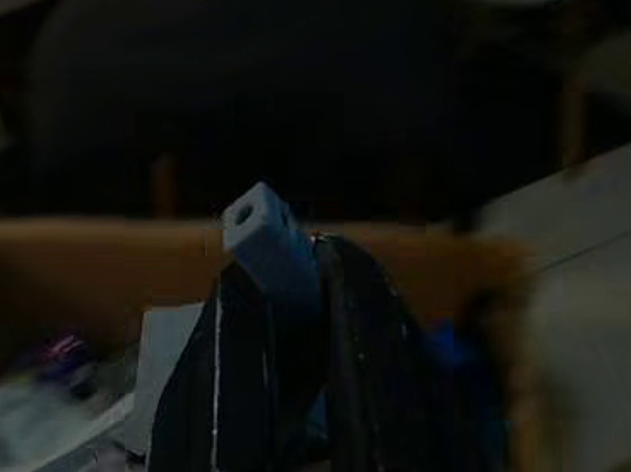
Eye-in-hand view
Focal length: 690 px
[INFO] the point at (x=228, y=469) z distance from camera: 6.8 cm
[INFO] the point at (x=243, y=438) z distance from camera: 7.0 cm
[INFO] the point at (x=161, y=178) depth (from camera): 60.5 cm
